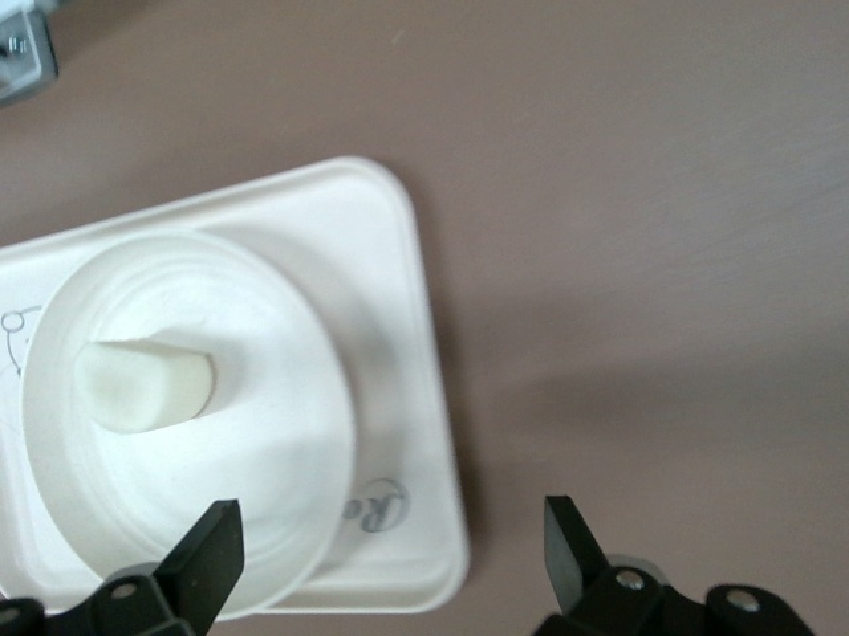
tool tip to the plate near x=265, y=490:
0.14 metres
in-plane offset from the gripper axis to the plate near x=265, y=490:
left: 0.08 metres, then down: 0.05 metres
